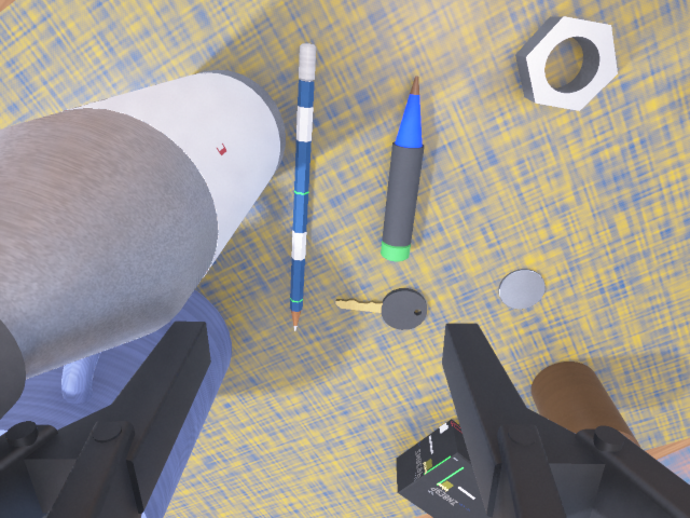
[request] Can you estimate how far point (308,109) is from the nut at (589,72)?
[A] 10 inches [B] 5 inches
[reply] B
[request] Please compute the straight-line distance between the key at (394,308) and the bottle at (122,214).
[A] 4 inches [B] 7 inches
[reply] B
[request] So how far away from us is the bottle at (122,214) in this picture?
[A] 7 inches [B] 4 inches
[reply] B
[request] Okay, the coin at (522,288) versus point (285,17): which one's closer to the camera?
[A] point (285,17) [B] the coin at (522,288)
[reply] A
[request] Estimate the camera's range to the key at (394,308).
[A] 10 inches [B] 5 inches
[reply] A
